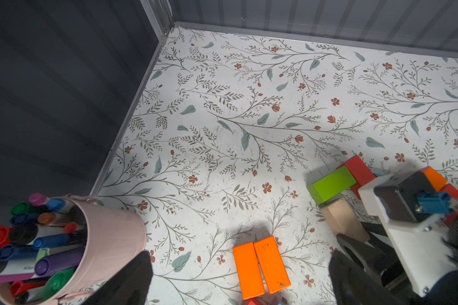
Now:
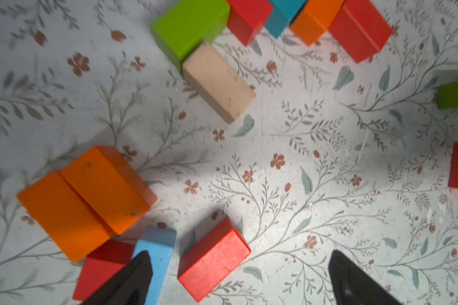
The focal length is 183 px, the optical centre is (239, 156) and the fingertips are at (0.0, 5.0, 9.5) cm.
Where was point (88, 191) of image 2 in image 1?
[263, 259]
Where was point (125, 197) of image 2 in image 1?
[280, 271]
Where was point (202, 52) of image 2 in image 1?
[338, 202]
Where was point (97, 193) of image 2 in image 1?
[267, 262]
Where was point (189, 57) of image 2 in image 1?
[332, 204]
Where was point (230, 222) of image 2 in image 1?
out of view
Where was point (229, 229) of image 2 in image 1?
out of view
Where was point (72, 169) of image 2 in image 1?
[260, 244]
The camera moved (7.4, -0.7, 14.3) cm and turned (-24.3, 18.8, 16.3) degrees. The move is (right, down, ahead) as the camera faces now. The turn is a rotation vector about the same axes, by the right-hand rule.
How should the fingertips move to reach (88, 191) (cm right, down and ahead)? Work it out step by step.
Same point in image 1: (263, 259)
Lens distortion: small
Corrected for the turn = (263, 259) rotated by (24.3, -18.8, -16.3) degrees = (217, 171)
Shift in x = 217 − 88 = 129 px
Pixels from centre = 217 − 239 = -22 px
Depth = (focal length × move right − pixels from centre × move ahead) / shift = (183 × 7.4 − (-22) × 14.3) / 129 = (1354.2 − (-314.6)) / 129 = 1668.8 / 129 = 12.9 cm
Right of the camera ≈ -10.7 cm
Down from the camera ≈ 2.3 cm
Offset = (right, down, depth) − fingertips = (-10.7, 2.3, 12.9) − (0.0, 5.0, 9.5) = (-10.7, -2.7, 3.4) cm
Between the fingers? no
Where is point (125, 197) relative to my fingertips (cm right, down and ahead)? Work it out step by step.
Same point in image 1: (280, 271)
Lens distortion: small
Corrected for the turn = (280, 271) rotated by (24.3, -18.8, -16.3) degrees = (233, 174)
Shift in x = 233 − 125 = 108 px
Pixels from centre = 233 − 239 = -6 px
Depth = (focal length × move right − pixels from centre × move ahead) / shift = (183 × 7.4 − (-6) × 14.3) / 108 = (1354.2 − (-85.8)) / 108 = 1440 / 108 = 13.3 cm
Right of the camera ≈ -8.3 cm
Down from the camera ≈ 2.8 cm
Offset = (right, down, depth) − fingertips = (-8.3, 2.8, 13.3) − (0.0, 5.0, 9.5) = (-8.3, -2.2, 3.8) cm
Between the fingers? no
